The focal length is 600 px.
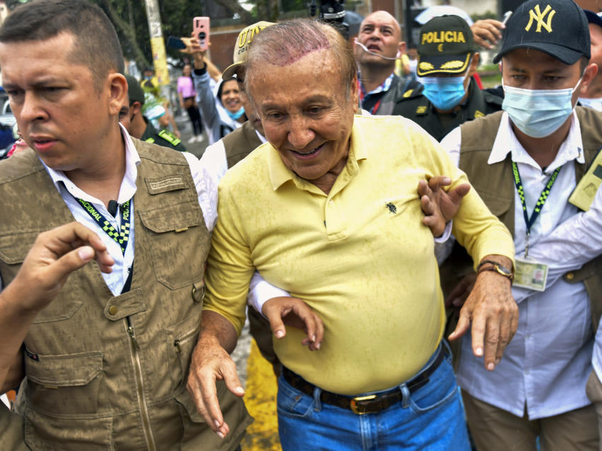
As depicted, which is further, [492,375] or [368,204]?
[492,375]

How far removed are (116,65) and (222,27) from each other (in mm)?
6882

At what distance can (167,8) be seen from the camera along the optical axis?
12.4 meters

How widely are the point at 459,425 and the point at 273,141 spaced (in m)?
1.38

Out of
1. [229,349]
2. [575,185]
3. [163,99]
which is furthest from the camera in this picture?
[163,99]

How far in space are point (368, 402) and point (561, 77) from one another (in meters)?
1.65

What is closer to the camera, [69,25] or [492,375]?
[69,25]

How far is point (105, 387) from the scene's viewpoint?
6.45 ft

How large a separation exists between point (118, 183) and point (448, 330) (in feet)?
5.56

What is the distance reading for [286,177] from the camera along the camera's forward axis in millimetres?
2185

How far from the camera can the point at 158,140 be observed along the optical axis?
16.7 feet

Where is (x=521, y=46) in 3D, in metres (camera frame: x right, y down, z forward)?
(0.95, -0.77, 2.58)

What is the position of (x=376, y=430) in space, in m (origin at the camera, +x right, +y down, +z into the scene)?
(0.29, 0.77, 2.27)

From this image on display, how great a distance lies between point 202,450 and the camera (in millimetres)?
2214

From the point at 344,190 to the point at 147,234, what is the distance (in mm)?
714

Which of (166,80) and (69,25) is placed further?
(166,80)

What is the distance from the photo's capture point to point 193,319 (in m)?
2.16

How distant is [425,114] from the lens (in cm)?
453

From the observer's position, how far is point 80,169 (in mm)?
2025

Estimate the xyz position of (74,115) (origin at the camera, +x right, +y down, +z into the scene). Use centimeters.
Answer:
(-70, -34, 188)

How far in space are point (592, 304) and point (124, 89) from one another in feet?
7.02

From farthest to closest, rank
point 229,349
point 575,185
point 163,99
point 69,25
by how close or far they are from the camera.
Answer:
1. point 163,99
2. point 575,185
3. point 229,349
4. point 69,25

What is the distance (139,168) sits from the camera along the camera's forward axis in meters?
2.12
